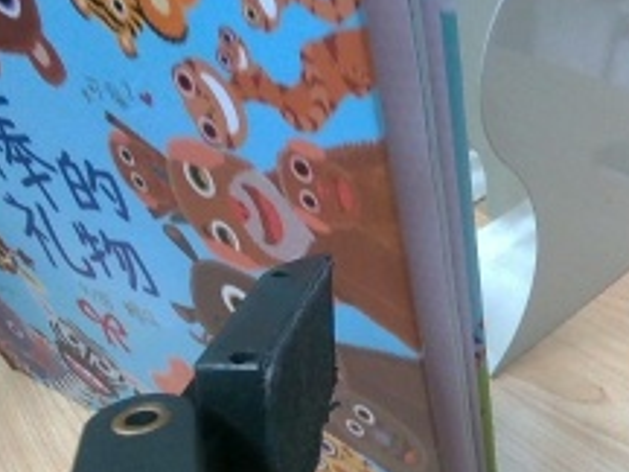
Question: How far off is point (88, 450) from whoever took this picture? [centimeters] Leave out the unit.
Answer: 6

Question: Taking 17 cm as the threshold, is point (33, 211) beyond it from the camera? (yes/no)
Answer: yes

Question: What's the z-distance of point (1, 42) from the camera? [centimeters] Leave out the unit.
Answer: 16

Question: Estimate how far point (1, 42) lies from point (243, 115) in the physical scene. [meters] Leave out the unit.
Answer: 0.07

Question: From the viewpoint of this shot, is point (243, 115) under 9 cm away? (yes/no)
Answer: no

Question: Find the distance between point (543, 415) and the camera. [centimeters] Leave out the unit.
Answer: 25

